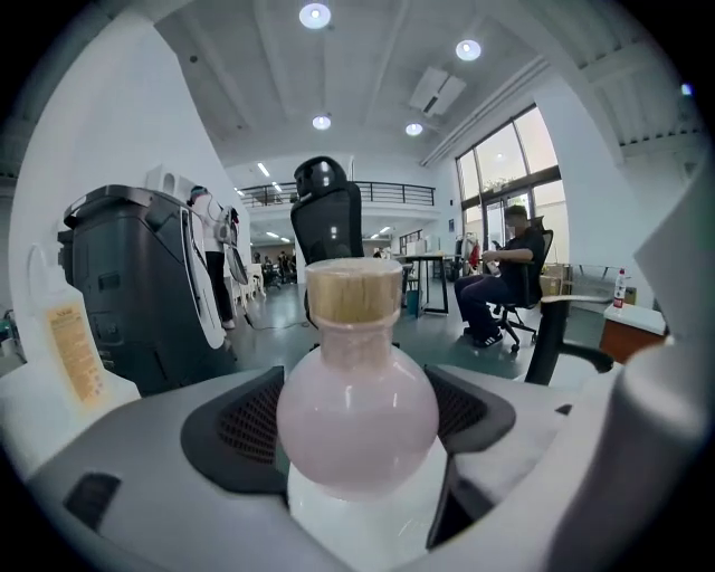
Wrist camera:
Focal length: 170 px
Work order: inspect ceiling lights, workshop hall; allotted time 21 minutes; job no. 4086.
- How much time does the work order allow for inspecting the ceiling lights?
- The work order allows 21 minutes for the inspection.
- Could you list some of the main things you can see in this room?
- Bottles, office chairs, people, ceiling lights, large windows
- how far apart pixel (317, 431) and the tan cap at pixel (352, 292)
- approx. 0.05 m
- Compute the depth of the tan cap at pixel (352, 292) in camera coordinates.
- approx. 0.05 m
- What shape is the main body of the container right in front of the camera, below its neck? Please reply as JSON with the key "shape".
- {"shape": "round"}
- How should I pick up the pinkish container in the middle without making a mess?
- Grip it gently and keep it upright.
